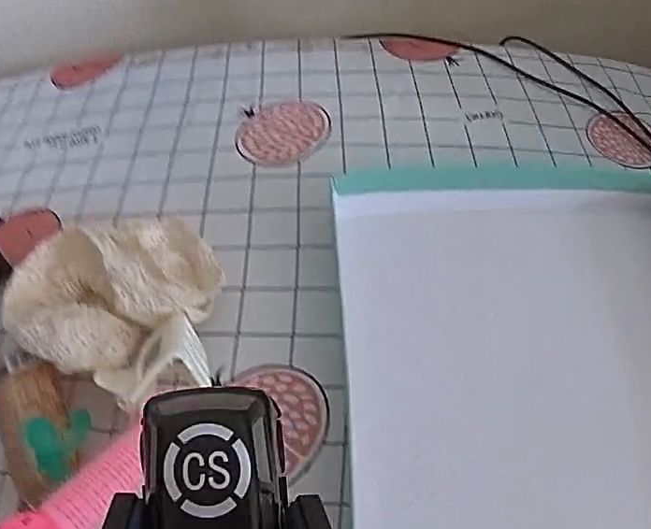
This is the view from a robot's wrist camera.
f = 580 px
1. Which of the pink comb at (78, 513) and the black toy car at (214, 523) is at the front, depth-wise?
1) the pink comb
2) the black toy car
2
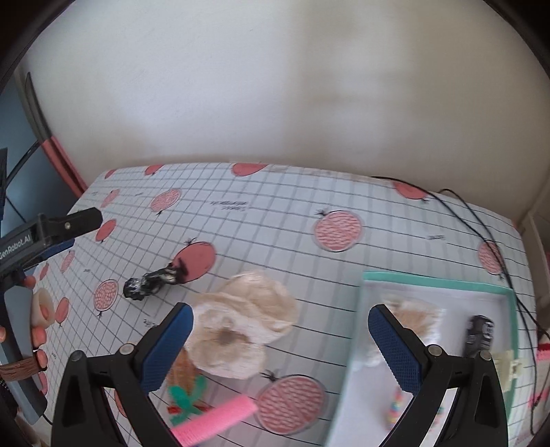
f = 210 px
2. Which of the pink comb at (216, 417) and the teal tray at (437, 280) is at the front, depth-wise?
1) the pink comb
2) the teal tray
1
